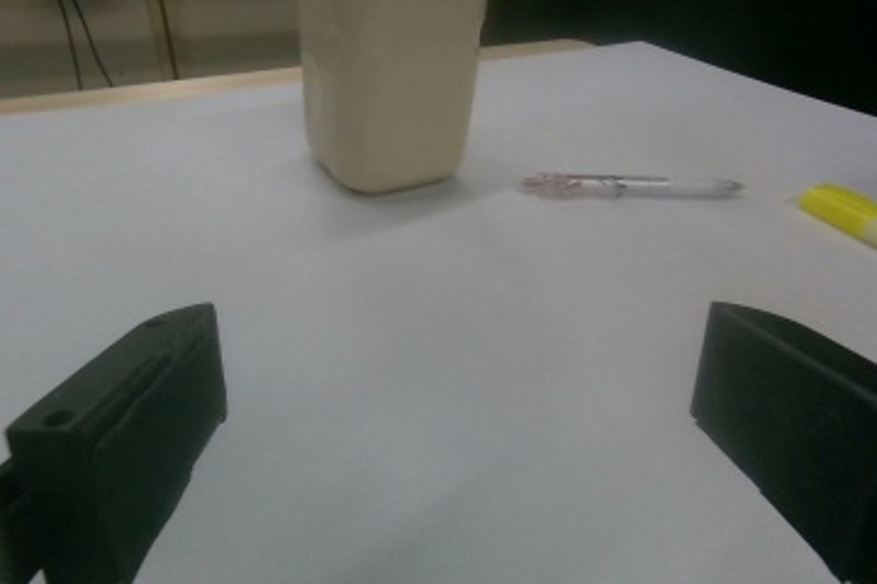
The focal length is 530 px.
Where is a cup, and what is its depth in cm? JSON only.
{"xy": [390, 93], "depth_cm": 26.6}
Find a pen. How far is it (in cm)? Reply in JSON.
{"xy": [629, 186], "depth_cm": 32.8}
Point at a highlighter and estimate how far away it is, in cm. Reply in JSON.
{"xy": [866, 222], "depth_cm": 30.3}
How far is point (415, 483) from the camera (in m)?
0.169
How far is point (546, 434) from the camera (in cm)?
18.7
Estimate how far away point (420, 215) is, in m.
0.293
